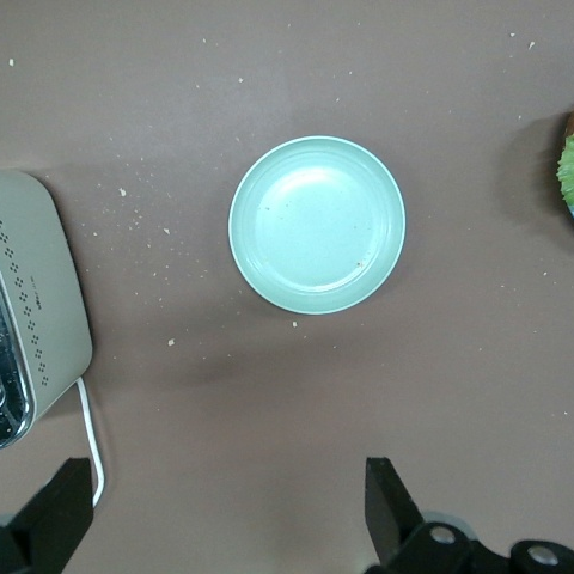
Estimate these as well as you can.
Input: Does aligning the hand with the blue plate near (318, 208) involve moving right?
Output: Yep.
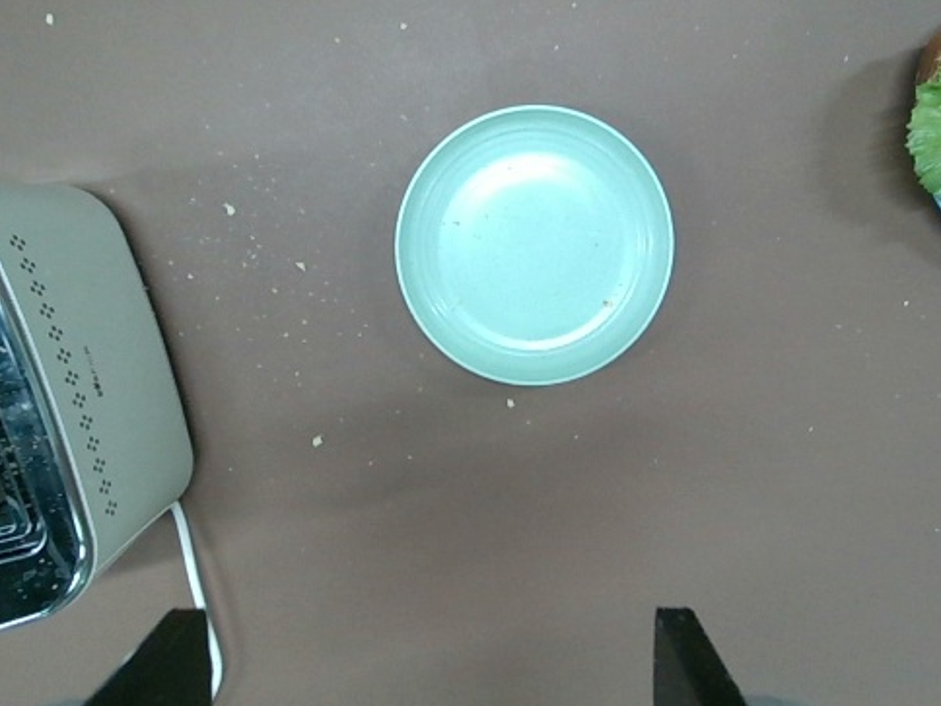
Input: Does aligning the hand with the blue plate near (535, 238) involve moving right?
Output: Yep.
